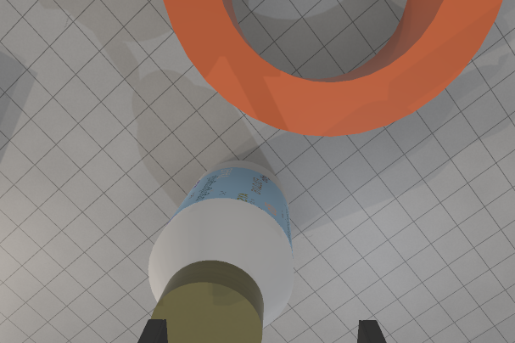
If I'm looking through this camera, how far away is the bottle (centimeters)? Reply in plain English. Seen from the camera, the bottle lies at a depth of 11.6 centimeters.
Robot, how far forward along the gripper's axis is the surface at (454, 182) from your fingertips (centimeters)? Reply in plain English. The remaining forward travel before the fingers are even with the surface at (454, 182) is 11.2 centimeters.
sideways + vertical offset from gripper axis to the bottle
(Unit: centimeters) Reply in plain English. To line the gripper up with the bottle, it should move 1.1 centimeters to the left and 0.8 centimeters up.
Tell me how much farther the gripper must advance to line up with the surface at (242, 235). (Unit: centimeters) Reply in plain English. The forward distance from the fingertips along the gripper's pointing direction to the surface at (242, 235) is 3.5 centimeters.
